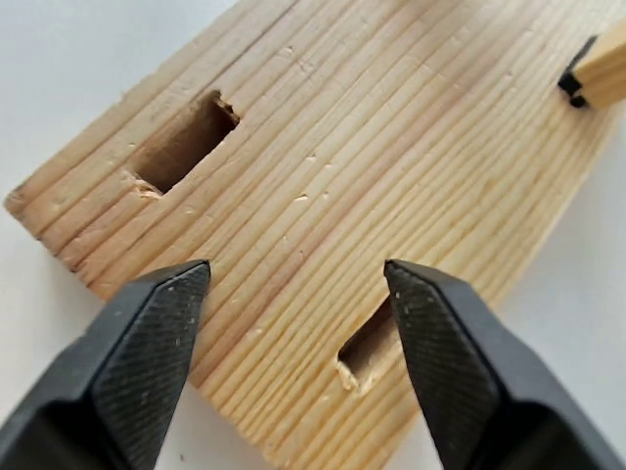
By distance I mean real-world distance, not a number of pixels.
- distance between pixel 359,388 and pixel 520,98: 14.2 cm
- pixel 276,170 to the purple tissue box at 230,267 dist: no purple tissue box in view
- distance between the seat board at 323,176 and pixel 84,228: 8.3 cm
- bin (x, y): no bin in view
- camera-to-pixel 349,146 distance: 11.5 cm
